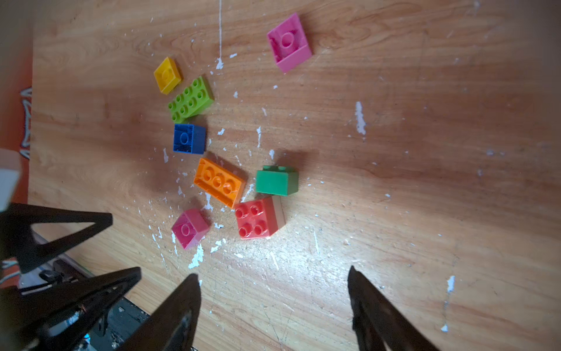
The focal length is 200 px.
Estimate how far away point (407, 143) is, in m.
0.162
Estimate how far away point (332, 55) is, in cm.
18.6
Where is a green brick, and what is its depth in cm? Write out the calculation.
Position in the image: (275, 182)
Opposite edges: (276, 195), (278, 166)
Span in the image = √((278 - 276)² + (195 - 166)²) = 29 px
Real span ≈ 2.5 cm
Depth = focal length · real span / span in the image = 200 · 2.5 / 29 = 17.2 cm
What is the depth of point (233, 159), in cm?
23.3
